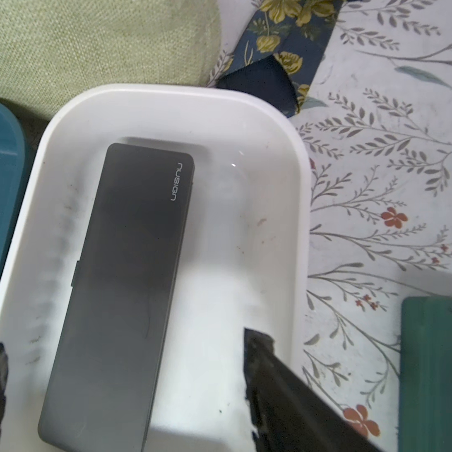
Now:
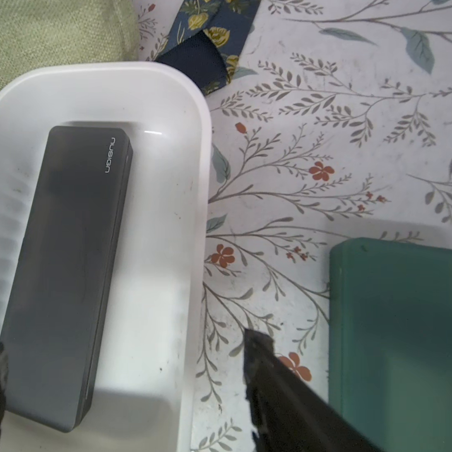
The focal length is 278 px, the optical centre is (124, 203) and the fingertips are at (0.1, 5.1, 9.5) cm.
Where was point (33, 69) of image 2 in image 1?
[104, 84]
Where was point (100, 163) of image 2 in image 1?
[165, 189]
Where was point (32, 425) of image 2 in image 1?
out of view
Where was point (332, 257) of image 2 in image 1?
[404, 309]
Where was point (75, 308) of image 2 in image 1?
[137, 345]
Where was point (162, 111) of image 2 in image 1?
[239, 142]
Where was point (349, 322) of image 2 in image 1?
[430, 384]
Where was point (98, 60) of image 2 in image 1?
[176, 82]
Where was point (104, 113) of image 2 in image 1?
[170, 134]
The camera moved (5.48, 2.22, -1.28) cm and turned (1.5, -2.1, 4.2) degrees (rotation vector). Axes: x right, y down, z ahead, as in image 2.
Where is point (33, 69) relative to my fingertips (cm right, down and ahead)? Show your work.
Match in image 1: (104, 84)
Lens distortion: small
Without the rotation = (104, 84) rotated by (-1.5, 2.1, -4.2) degrees = (106, 94)
Parallax in x = 106 - 33 = 73 px
Pixels from centre = 106 - 124 = -18 px
Depth = (focal length × move right - pixels from centre × move ahead) / parallax = (278 × 5.48 - (-18) × (-1.28)) / 73 = (1523.44 - 23.04) / 73 = 1500.4 / 73 = 20.6 cm
Right of the camera ≈ -6.7 cm
Down from the camera ≈ -9.2 cm
Offset = (right, down, depth) - fingertips = (-6.7, -9.2, 20.6) - (0.1, 5.1, 9.5) = (-6.8, -14.3, 11.1) cm
Between the fingers? no
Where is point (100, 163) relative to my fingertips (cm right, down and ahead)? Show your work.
Match in image 1: (165, 189)
Lens distortion: small
Without the rotation = (165, 189) rotated by (-1.5, 2.1, -4.2) degrees = (175, 193)
Parallax in x = 175 - 100 = 75 px
Pixels from centre = 175 - 124 = 51 px
Depth = (focal length × move right - pixels from centre × move ahead) / parallax = (278 × 5.48 - 51 × (-1.28)) / 75 = (1523.44 - (-65.28)) / 75 = 1588.72 / 75 = 21.2 cm
Right of the camera ≈ -1.9 cm
Down from the camera ≈ -2.8 cm
Offset = (right, down, depth) - fingertips = (-1.9, -2.8, 21.2) - (0.1, 5.1, 9.5) = (-2.0, -7.9, 11.7) cm
Between the fingers? no
